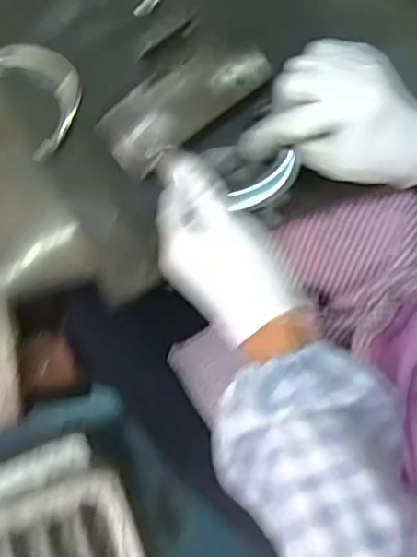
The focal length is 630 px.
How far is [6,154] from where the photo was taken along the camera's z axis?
0.476 m

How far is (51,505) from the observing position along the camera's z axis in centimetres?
58.7

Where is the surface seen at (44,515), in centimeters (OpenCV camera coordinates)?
(-14.5, 20.4, 58.6)

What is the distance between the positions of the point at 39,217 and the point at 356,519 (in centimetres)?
30.1

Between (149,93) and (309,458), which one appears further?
(149,93)

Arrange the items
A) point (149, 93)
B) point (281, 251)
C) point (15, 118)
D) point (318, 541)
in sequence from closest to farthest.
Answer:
point (318, 541) < point (149, 93) < point (15, 118) < point (281, 251)

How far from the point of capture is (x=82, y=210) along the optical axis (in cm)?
47.9

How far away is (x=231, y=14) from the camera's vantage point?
0.475m

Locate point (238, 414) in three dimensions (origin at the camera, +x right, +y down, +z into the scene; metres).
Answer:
(0.017, 0.074, 0.365)

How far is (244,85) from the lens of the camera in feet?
1.418

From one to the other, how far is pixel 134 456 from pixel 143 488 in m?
0.062

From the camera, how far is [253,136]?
1.326 ft

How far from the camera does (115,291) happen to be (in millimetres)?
487

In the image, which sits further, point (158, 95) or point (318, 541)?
point (158, 95)

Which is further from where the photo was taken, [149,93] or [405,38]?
[405,38]

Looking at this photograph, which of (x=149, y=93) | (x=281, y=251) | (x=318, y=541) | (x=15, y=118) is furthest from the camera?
(x=281, y=251)

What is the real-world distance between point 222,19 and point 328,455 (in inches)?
12.96

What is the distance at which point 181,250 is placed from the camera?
0.383 m

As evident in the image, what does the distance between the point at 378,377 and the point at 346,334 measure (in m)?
0.153

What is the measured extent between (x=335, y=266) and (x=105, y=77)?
243mm

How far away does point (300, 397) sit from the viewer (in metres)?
0.352

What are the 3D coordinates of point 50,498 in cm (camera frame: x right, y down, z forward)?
(-14.1, 19.1, 58.8)

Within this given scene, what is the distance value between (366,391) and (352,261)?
17.9 cm
